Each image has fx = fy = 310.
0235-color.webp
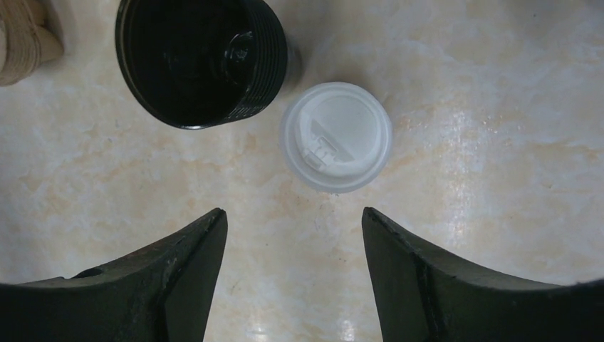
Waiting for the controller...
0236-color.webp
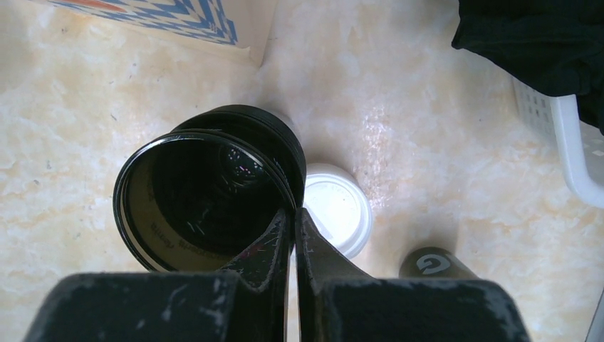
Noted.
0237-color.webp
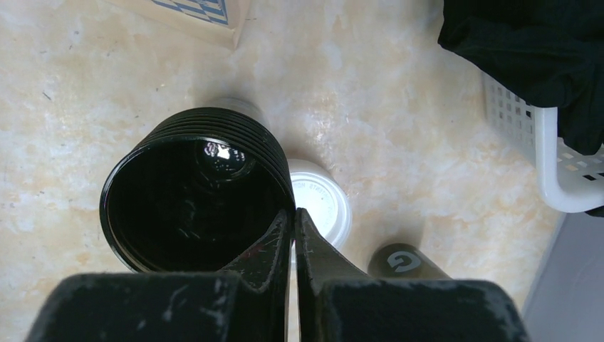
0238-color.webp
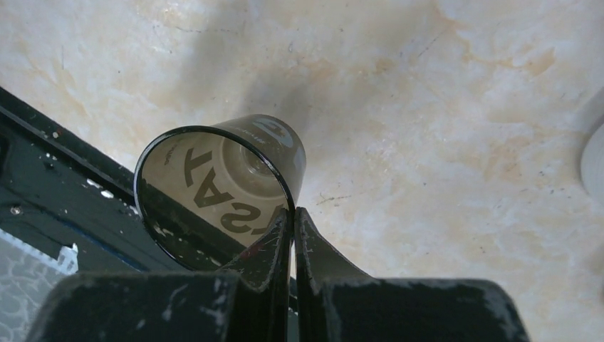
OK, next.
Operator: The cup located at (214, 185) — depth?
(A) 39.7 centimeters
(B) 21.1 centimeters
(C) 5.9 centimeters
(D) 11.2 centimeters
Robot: B
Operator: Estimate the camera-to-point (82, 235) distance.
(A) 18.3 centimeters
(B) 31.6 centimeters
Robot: B
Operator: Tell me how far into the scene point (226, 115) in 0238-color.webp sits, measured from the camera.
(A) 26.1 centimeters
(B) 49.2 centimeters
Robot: A
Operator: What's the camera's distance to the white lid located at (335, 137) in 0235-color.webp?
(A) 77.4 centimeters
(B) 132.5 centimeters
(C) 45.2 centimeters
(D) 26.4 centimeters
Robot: D
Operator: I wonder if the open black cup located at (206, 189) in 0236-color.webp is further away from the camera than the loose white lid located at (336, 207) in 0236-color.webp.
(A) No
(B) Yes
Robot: A
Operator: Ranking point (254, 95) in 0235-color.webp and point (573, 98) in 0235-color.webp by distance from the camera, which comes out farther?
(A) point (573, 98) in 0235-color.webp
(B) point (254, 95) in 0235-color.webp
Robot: A
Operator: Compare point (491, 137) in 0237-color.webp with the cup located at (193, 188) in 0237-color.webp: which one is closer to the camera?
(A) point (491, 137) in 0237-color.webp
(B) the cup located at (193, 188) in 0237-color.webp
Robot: B
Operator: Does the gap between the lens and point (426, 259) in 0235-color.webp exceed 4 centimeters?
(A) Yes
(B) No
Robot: A
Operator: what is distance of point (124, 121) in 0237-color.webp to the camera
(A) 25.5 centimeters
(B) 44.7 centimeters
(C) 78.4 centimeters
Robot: A
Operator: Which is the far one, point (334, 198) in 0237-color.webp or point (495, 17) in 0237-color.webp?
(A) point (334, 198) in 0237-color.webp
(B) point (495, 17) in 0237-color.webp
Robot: A
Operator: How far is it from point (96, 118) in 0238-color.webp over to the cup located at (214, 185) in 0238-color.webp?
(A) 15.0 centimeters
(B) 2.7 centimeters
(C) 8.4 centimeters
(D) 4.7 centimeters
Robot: A
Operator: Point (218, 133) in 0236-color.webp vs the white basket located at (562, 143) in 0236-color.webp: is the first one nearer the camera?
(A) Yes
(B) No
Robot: A
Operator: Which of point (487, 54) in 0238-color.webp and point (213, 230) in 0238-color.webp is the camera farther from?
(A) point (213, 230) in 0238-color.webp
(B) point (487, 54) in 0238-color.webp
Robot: B
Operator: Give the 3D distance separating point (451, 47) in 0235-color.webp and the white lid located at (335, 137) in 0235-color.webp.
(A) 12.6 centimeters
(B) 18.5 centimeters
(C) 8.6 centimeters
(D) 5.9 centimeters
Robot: A
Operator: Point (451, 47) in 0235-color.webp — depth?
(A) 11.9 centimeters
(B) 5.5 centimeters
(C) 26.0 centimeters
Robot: C
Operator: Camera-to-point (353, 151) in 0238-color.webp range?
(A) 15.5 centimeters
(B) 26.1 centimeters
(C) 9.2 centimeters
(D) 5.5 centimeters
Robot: B
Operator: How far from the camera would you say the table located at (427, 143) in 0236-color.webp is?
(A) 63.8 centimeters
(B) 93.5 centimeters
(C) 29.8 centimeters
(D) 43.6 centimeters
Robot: C
